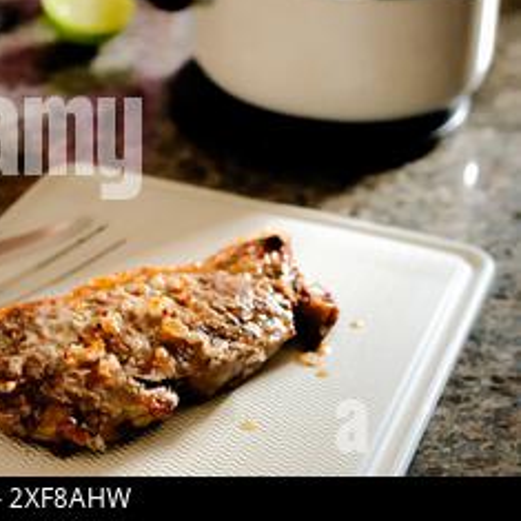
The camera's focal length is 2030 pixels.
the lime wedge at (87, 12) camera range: 1.169 m
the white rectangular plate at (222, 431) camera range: 0.821 m
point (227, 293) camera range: 0.848 m
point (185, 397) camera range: 0.827 m
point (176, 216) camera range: 0.968 m
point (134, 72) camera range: 1.143 m
